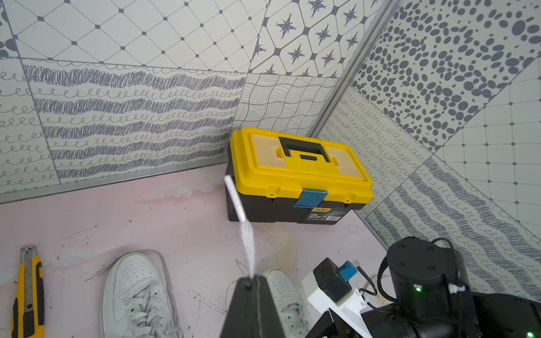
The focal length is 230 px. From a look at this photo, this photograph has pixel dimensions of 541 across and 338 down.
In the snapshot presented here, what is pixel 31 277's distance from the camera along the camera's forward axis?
34.2 centimetres

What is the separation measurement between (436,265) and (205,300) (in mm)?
379

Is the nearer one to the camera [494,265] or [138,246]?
[138,246]

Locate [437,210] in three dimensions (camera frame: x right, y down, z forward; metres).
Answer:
(0.452, 0.105, 0.676)

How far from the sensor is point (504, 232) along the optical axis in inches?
22.88

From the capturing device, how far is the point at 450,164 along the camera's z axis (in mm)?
633

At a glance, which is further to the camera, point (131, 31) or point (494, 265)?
point (494, 265)

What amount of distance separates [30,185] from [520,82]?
104.7 centimetres

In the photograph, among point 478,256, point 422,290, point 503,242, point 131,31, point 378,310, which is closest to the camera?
point 422,290

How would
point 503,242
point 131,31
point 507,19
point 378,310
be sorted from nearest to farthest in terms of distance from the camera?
point 378,310, point 131,31, point 507,19, point 503,242

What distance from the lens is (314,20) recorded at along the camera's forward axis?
573mm

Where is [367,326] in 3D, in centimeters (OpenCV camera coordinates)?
(11.5, 17.7, 29.3)

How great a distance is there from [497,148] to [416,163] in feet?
0.55

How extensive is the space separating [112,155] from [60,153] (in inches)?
3.74

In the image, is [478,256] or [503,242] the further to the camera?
[478,256]

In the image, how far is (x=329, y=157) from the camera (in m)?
0.60

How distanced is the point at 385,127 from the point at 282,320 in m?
0.60

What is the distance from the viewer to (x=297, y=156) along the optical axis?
552 mm

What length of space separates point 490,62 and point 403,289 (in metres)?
0.56

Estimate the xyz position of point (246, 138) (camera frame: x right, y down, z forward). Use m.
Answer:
(-0.059, -0.068, 0.521)

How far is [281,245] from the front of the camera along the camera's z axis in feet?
1.93

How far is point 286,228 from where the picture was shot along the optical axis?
632 millimetres

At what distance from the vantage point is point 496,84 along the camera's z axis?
543mm
